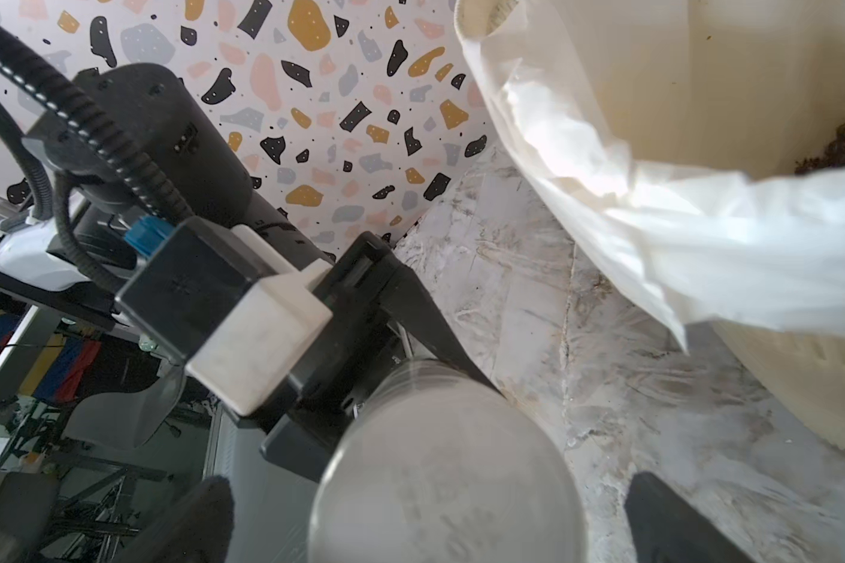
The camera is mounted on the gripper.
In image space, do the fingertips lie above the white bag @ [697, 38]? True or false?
false

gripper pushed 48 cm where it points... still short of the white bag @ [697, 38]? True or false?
false

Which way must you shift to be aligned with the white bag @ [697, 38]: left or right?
right

